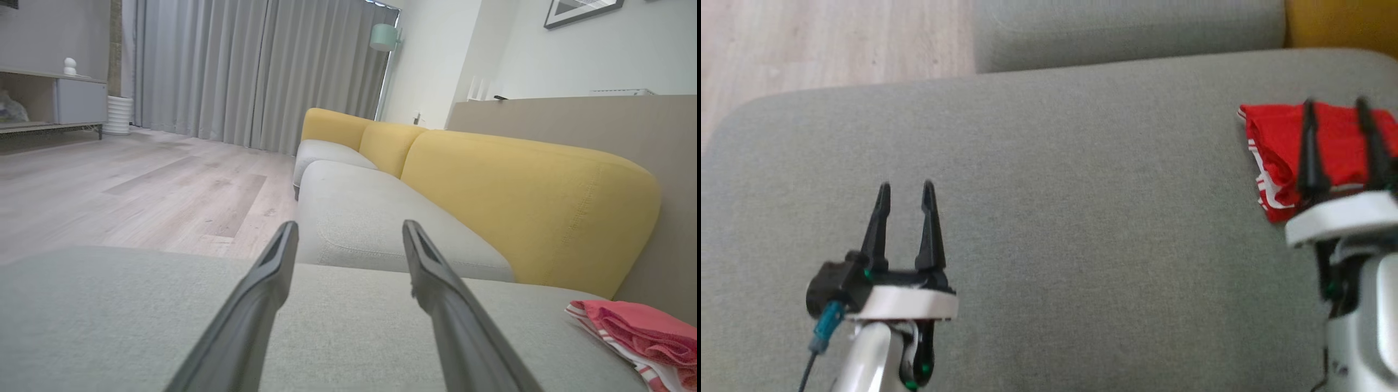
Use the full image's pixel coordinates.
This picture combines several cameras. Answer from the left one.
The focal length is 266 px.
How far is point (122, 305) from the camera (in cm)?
25.7
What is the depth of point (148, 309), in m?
0.261
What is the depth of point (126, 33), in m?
2.751
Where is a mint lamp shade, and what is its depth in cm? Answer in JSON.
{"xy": [384, 35], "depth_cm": 280.6}
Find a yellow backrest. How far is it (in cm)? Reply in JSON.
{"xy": [517, 197], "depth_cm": 79.5}
